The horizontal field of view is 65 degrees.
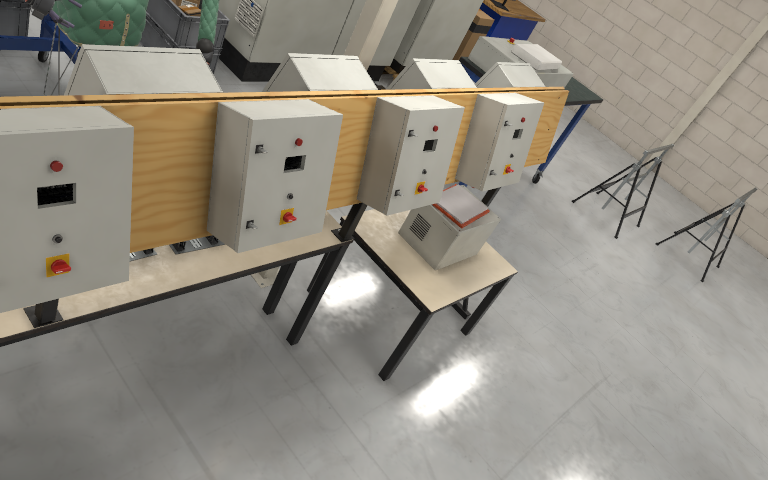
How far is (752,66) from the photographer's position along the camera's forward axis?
22.692 feet

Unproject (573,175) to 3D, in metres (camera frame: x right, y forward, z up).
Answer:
(2.052, 6.554, 0.698)

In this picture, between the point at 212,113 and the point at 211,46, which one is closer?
the point at 212,113

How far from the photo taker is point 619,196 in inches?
262.40

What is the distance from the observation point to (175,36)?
439.2cm

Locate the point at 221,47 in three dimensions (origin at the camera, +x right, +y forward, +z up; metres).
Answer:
(-1.254, 4.672, 1.486)

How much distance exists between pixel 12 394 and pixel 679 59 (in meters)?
7.67

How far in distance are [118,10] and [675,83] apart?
6.78 metres

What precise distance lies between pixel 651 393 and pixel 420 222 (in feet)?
7.29

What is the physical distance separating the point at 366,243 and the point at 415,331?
19.71 inches

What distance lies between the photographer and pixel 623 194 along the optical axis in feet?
22.19

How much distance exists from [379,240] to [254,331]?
0.78 meters

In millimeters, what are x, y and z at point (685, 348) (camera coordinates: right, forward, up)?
(2373, 4764, -854)

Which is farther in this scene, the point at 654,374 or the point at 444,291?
the point at 654,374

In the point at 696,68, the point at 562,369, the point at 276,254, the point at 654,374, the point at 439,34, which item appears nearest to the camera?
the point at 276,254

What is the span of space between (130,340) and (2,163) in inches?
68.40

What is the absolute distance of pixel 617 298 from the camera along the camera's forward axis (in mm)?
4907

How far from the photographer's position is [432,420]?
3110mm

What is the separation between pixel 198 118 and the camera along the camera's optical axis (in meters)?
1.59

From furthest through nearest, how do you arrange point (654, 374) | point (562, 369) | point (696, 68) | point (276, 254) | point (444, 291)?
point (696, 68) > point (654, 374) > point (562, 369) > point (444, 291) > point (276, 254)

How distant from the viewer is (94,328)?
2.68 m

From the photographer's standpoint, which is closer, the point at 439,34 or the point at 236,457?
the point at 236,457

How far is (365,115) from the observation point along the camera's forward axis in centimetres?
208.0
